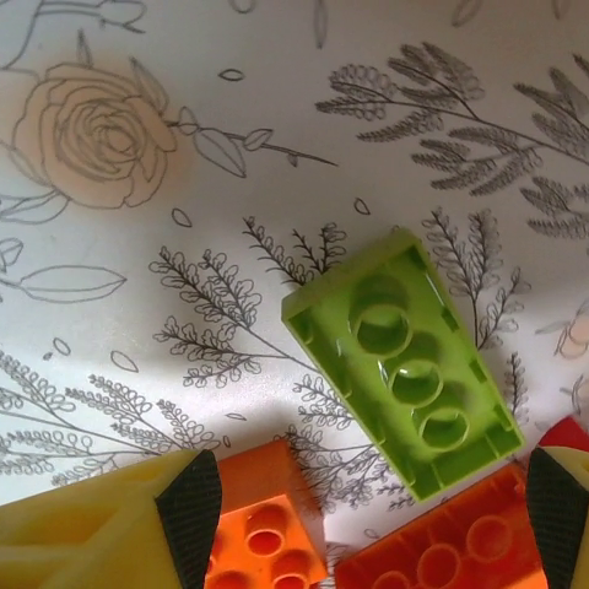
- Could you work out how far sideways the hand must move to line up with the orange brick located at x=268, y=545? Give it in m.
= 0.024 to the left
